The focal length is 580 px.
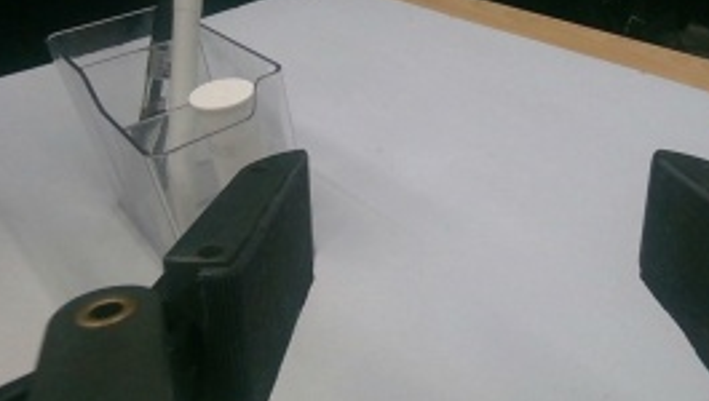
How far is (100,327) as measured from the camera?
66 mm

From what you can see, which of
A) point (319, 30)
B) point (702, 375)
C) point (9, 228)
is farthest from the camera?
point (319, 30)

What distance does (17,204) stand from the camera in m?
0.359

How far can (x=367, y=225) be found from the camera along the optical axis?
309 mm

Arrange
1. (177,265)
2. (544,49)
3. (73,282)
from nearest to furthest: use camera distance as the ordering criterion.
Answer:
(177,265) < (73,282) < (544,49)

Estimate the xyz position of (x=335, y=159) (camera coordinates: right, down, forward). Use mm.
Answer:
(-11, -26, 362)

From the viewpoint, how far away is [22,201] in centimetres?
36.1

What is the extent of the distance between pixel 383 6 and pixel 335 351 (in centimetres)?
42.2

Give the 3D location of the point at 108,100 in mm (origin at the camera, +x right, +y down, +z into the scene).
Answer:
(-125, -52, 307)

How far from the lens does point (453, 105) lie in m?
0.400

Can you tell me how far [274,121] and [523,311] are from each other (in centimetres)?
13.4

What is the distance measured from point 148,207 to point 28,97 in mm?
288

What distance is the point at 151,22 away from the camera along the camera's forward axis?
0.312m

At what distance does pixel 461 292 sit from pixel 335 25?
36.0 centimetres

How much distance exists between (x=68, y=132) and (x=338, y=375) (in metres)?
0.296

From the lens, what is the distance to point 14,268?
313 millimetres

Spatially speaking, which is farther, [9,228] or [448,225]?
[9,228]

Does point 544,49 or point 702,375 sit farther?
point 544,49

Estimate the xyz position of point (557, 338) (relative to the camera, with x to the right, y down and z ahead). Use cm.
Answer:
(8.4, 5.7, 23.6)

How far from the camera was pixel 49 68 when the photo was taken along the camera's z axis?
20.57 inches

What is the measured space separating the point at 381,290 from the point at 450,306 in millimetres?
33

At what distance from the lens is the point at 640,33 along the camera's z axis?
1813 mm
